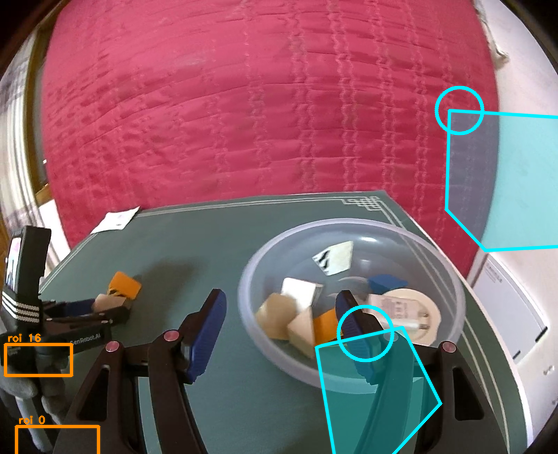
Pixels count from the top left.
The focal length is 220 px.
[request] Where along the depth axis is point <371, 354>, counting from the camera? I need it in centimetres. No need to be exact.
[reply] 6 cm.
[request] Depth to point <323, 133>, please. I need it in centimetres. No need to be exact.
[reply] 43 cm.
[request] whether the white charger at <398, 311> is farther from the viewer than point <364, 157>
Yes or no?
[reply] No.
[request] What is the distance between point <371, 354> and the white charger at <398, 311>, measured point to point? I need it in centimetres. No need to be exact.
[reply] 9 cm.
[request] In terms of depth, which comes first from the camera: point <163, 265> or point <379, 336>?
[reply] Point <379, 336>.
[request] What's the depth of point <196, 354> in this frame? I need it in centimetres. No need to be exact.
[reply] 7 cm.
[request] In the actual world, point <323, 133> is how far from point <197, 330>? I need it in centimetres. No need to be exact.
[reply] 46 cm.
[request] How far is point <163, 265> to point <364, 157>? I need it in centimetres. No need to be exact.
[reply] 46 cm.
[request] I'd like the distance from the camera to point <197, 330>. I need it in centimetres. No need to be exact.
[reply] 8 cm.
